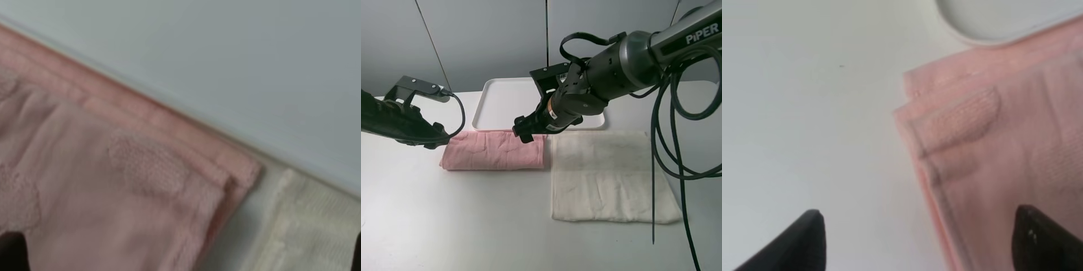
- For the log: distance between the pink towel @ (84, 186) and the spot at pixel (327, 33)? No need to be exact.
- about 14 cm
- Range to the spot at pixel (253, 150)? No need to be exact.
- about 19 cm
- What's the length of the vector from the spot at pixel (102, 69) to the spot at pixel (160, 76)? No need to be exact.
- about 3 cm
